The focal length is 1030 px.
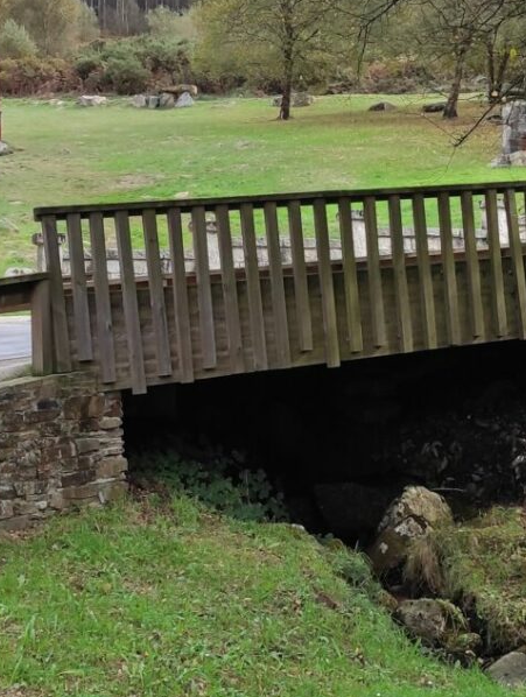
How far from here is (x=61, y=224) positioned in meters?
19.8

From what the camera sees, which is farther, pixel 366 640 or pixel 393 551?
pixel 393 551

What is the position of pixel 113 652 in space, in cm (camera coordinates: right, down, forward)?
(-86, 175, 587)

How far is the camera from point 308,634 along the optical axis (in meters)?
6.83

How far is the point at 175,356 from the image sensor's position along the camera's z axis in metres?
8.53

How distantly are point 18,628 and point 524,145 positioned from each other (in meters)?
21.8

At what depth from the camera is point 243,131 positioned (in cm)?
3807

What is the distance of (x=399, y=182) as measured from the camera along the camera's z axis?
24152 millimetres

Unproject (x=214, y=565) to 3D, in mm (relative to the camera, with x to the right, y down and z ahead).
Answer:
(-357, 1584, 7461)

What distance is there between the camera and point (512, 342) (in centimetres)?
1223

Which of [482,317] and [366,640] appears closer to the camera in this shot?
[366,640]

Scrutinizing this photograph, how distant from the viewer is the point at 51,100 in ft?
176

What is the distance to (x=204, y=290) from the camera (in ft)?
28.1

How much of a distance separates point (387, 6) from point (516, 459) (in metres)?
5.86

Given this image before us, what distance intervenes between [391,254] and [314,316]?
1004mm

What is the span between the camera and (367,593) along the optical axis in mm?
8089

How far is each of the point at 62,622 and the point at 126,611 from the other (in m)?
0.47

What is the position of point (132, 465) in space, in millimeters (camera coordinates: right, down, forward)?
(-1141, 1024, 8939)

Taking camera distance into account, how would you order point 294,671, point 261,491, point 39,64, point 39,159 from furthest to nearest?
point 39,64, point 39,159, point 261,491, point 294,671

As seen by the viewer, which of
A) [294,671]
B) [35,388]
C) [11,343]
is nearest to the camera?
[294,671]

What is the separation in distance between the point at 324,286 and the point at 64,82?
168 ft

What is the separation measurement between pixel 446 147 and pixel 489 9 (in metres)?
24.0

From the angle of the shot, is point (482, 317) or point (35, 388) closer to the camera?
point (35, 388)
